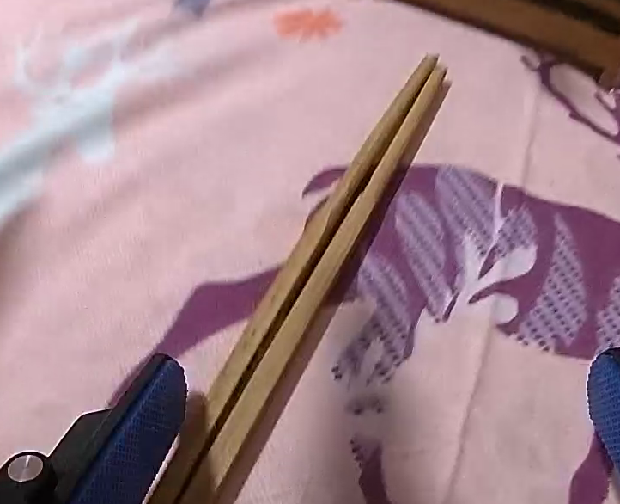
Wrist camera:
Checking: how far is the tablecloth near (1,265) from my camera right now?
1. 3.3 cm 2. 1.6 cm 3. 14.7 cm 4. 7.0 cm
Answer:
3
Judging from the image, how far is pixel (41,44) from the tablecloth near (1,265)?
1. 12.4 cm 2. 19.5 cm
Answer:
1
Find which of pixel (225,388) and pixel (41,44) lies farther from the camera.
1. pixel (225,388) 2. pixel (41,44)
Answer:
2
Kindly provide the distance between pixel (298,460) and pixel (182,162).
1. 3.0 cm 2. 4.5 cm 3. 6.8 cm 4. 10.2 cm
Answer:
4
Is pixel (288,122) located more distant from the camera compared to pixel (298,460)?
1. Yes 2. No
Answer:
1
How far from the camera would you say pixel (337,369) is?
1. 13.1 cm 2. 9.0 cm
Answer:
1
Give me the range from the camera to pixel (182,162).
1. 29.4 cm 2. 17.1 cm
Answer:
2
